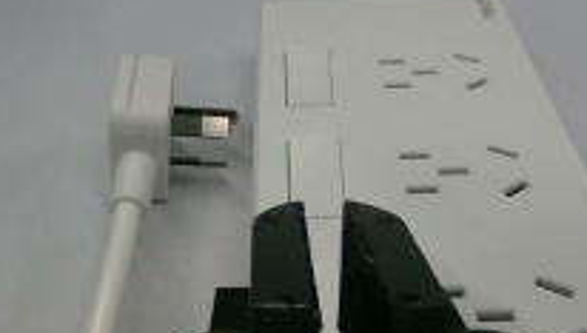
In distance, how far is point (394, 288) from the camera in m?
0.076

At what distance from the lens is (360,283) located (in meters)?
0.086

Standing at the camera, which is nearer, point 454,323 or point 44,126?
point 454,323

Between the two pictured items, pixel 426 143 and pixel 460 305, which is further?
pixel 426 143

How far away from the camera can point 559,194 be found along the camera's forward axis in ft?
0.501

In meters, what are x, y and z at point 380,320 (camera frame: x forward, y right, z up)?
(0.077, 0.011, -0.019)

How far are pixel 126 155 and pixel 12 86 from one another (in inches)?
3.69

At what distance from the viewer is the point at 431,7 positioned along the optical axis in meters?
0.220

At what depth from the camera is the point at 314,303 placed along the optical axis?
74 mm

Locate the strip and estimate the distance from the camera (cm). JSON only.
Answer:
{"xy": [465, 172], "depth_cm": 15.9}

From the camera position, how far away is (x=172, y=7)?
0.904 ft

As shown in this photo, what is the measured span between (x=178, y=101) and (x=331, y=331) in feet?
0.435

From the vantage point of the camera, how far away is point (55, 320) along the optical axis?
15.7cm

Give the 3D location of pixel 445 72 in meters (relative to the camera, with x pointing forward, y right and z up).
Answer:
(0.191, 0.046, 0.028)

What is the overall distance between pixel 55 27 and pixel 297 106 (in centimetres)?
14.0

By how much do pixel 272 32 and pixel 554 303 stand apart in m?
0.126

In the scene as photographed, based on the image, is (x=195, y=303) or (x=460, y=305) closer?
(x=460, y=305)

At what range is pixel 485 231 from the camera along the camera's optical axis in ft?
0.474
